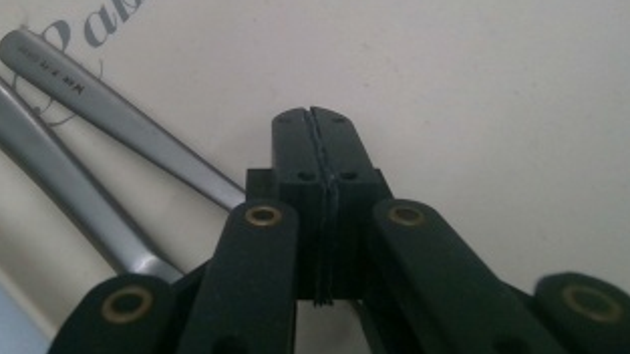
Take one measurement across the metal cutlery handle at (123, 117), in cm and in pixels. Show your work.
Actual size ≈ 1.0 cm
Edge pixels: (111, 136), (132, 106)
Apparent size = √((132 - 111)² + (136 - 106)²) = 37 px
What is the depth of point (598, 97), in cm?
11.2
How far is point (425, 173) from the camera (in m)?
0.110
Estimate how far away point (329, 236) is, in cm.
7.7
